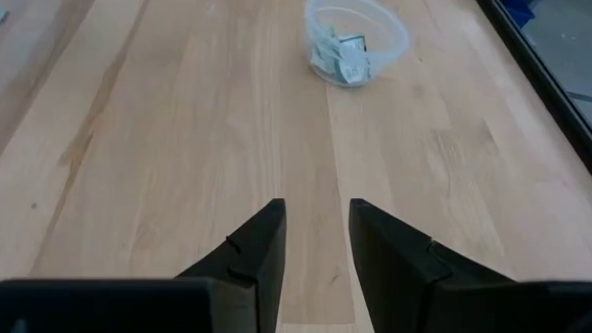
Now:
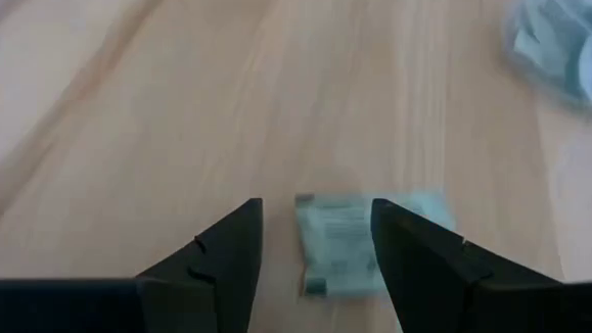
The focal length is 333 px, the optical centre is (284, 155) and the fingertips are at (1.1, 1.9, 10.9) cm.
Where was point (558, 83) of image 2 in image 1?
[334, 76]
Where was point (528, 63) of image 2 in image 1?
[319, 69]
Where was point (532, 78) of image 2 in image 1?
[322, 76]
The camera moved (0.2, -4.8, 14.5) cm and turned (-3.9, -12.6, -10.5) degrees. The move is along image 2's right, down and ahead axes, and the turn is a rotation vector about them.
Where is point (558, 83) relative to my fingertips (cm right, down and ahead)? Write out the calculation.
Match in image 1: (334, 76)
Lens distortion: small
Without the rotation = (334, 76) rotated by (3.9, 12.6, 10.5) degrees = (431, 64)
Parallax in x = 431 - 558 = -127 px
Pixels from centre = 431 - 284 = 147 px
Depth = (focal length × move right - pixels from centre × move ahead) / parallax = (333 × 0.2 - 147 × 14.5) / (-127) = (66.6 - 2131.5) / (-127) = -2064.9 / (-127) = 16.3 cm
Right of the camera ≈ 13.6 cm
Down from the camera ≈ -3.6 cm
Offset = (right, down, depth) - fingertips = (13.6, -3.6, 16.3) - (1.1, 1.9, 10.9) = (12.5, -5.5, 5.4) cm
Would the fingertips close on that exact spot? no
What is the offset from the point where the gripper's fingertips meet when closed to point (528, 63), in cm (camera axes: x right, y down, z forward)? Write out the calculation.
Match in image 1: (319, 69)
Lens distortion: small
Without the rotation = (319, 69) rotated by (3.9, 12.6, 10.5) degrees = (416, 54)
Parallax in x = 416 - 528 = -112 px
Pixels from centre = 416 - 284 = 132 px
Depth = (focal length × move right - pixels from centre × move ahead) / parallax = (333 × 0.2 - 132 × 14.5) / (-112) = (66.6 - 1914) / (-112) = -1847.4 / (-112) = 16.5 cm
Right of the camera = (x - centre x) × depth / focal length = (528 - 284) × 16.5 / 333 = 12.1 cm
Down from the camera = (y - centre y) × depth / focal length = (63 - 155) × 16.5 / 333 = -4.6 cm
Offset = (right, down, depth) - fingertips = (12.1, -4.6, 16.5) - (1.1, 1.9, 10.9) = (11.0, -6.5, 5.6) cm
Would the fingertips close on that exact spot? no
